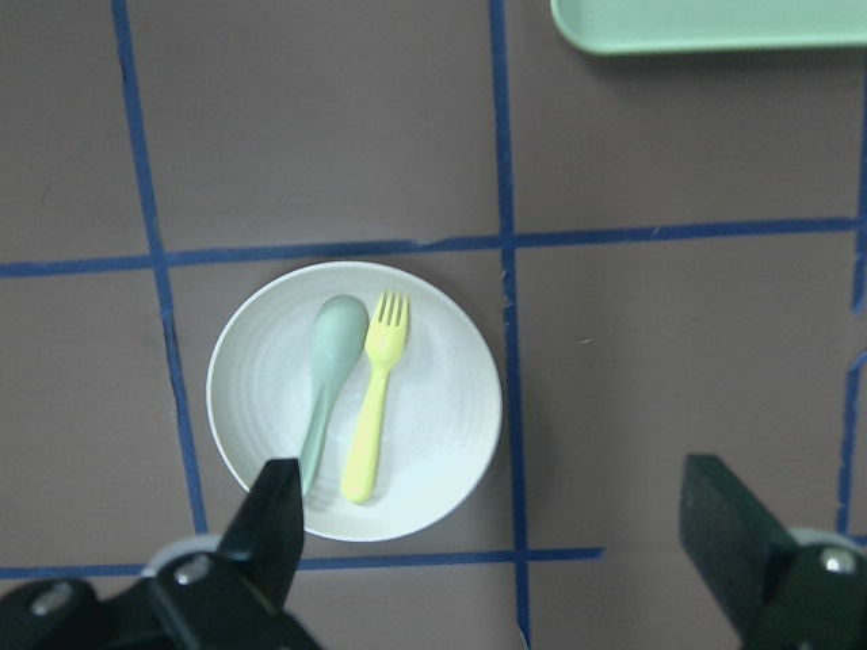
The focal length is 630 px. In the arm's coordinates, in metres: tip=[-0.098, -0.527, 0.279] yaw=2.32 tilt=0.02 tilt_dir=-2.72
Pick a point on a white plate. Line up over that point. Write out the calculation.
White plate: at (443, 402)
Spot straight below the gripper: (468, 301)
Offset right in the picture ≈ -0.018 m
Offset up in the picture ≈ -0.072 m
Picture right, in the arm's axes = (cos(yaw), sin(yaw)) = (cos(2.32), sin(2.32)) = (-0.681, 0.732)
Picture up, in the arm's axes = (-sin(yaw), cos(yaw)) = (-0.732, -0.681)
Move = offset right · picture right + offset up · picture up = -0.018 · (-0.681, 0.732) + (-0.072) · (-0.732, -0.681) = (0.065, 0.036) m
New position = tip + move = (-0.098, -0.527) + (0.065, 0.036) = (-0.033, -0.491) m
Distance to move = √(0.065² + 0.036²) = 0.074 m
Lined up already (within 0.02 m)? 0.074 ≥ 0.02, so no
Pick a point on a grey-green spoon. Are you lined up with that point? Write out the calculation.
Grey-green spoon: at (342, 321)
Spot straight below the gripper: (468, 301)
Offset right in the picture ≈ -0.084 m
Offset up in the picture ≈ -0.009 m
Picture right, in the arm's axes = (cos(yaw), sin(yaw)) = (cos(2.32), sin(2.32)) = (-0.681, 0.732)
Picture up, in the arm's axes = (-sin(yaw), cos(yaw)) = (-0.732, -0.681)
Move = offset right · picture right + offset up · picture up = -0.084 · (-0.681, 0.732) + (-0.009) · (-0.732, -0.681) = (0.064, -0.055) m
New position = tip + move = (-0.098, -0.527) + (0.064, -0.055) = (-0.034, -0.582) m
Distance to move = √(0.064² + (-0.055)²) = 0.084 m
Lined up (within 0.02 m)? 0.084 ≥ 0.02, so no
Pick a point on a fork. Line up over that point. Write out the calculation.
Fork: at (386, 332)
Spot straight below the gripper: (468, 301)
Offset right in the picture ≈ -0.054 m
Offset up in the picture ≈ -0.017 m
Picture right, in the arm's axes = (cos(yaw), sin(yaw)) = (cos(2.32), sin(2.32)) = (-0.681, 0.732)
Picture up, in the arm's axes = (-sin(yaw), cos(yaw)) = (-0.732, -0.681)
Move = offset right · picture right + offset up · picture up = -0.054 · (-0.681, 0.732) + (-0.017) · (-0.732, -0.681) = (0.049, -0.028) m
New position = tip + move = (-0.098, -0.527) + (0.049, -0.028) = (-0.049, -0.555) m
Distance to move = √(0.049² + (-0.028)²) = 0.056 m
Lined up already (within 0.02 m)? 0.056 ≥ 0.02, so no
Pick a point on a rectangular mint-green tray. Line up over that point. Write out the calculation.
Rectangular mint-green tray: at (598, 26)
Spot straight below the gripper: (468, 301)
Offset right in the picture ≈ 0.082 m
Offset up in the picture ≈ 0.175 m
Picture right, in the arm's axes = (cos(yaw), sin(yaw)) = (cos(2.32), sin(2.32)) = (-0.681, 0.732)
Picture up, in the arm's axes = (-sin(yaw), cos(yaw)) = (-0.732, -0.681)
Move = offset right · picture right + offset up · picture up = 0.082 · (-0.681, 0.732) + 0.175 · (-0.732, -0.681) = (-0.184, -0.059) m
New position = tip + move = (-0.098, -0.527) + (-0.184, -0.059) = (-0.282, -0.586) m
Distance to move = √((-0.184)² + (-0.059)²) = 0.193 m
Lined up already (within 0.02 m)? 0.193 ≥ 0.02, so no
